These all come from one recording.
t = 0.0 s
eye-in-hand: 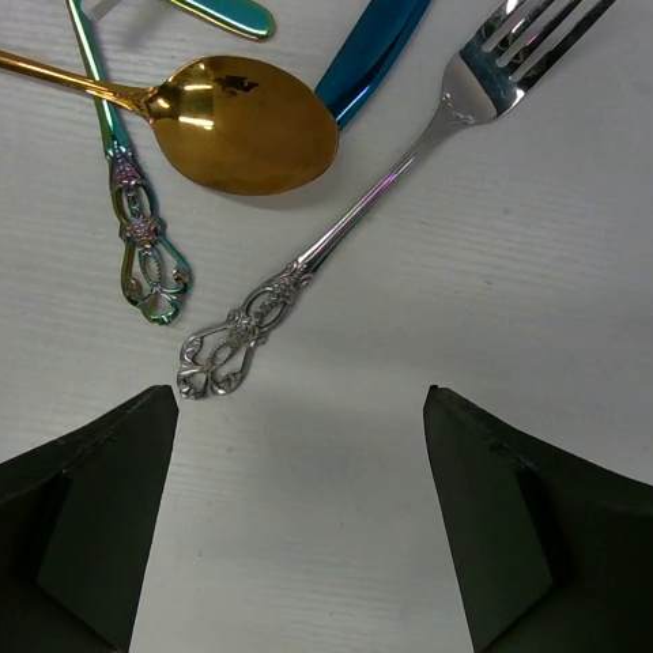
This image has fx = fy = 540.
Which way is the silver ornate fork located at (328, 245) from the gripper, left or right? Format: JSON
{"result": "right"}

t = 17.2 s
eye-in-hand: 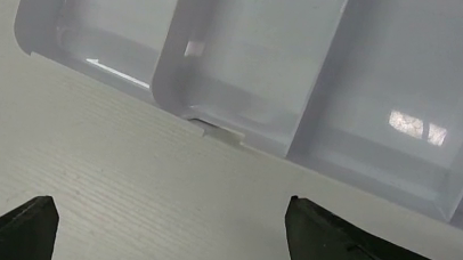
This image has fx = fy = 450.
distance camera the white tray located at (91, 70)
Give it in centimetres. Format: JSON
{"result_cm": 30}

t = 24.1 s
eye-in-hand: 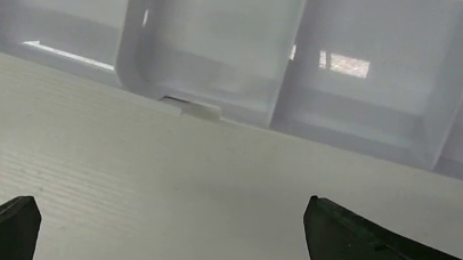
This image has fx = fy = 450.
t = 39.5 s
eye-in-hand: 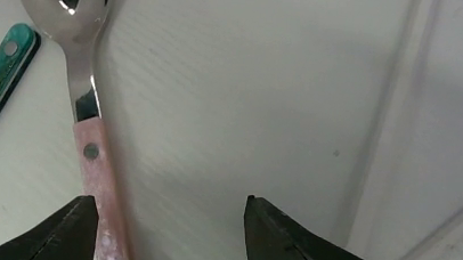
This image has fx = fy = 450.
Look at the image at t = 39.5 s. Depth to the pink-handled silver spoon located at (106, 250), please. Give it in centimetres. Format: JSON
{"result_cm": 16}

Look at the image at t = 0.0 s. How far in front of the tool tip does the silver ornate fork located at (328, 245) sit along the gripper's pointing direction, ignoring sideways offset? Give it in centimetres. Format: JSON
{"result_cm": 7}

